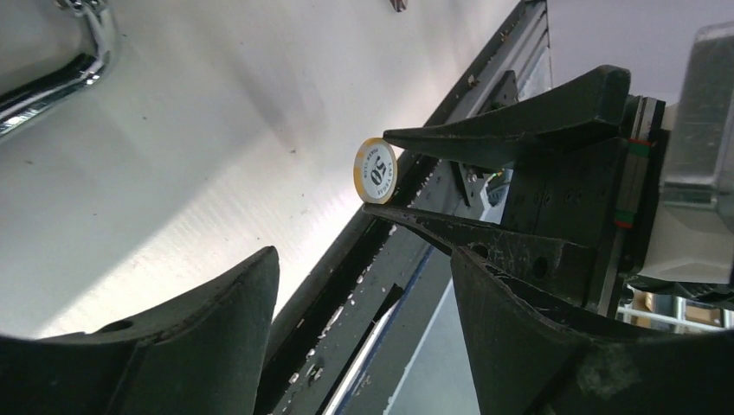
Is the gripper going to be short of the metal handle even after moving 6 centimetres in the direction it points?
Answer:
no
How far does the metal handle sit to either side of the jaws? Roughly is fine. Use a full sentence.
Answer:
The arm's lateral step to align the jaws with the metal handle is 11 centimetres left.
tcp to the white chip along the approach axis, how far
Roughly is fine. Use a full sentence.
Answer:
Counting only the direction the gripper points, the white chip is ahead of the jaw tips by 8 centimetres.
